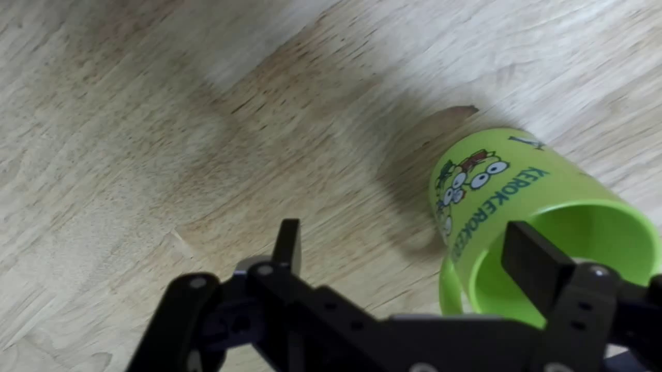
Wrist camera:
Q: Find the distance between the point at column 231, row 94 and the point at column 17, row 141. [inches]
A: 5.9in or so.
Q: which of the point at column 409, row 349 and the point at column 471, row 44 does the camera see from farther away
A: Farther: the point at column 471, row 44
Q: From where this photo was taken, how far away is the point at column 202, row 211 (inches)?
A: That's 10.7in.
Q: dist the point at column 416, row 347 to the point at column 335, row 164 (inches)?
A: Around 7.3in, point to point.
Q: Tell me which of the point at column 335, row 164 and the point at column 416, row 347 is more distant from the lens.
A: It's the point at column 335, row 164.
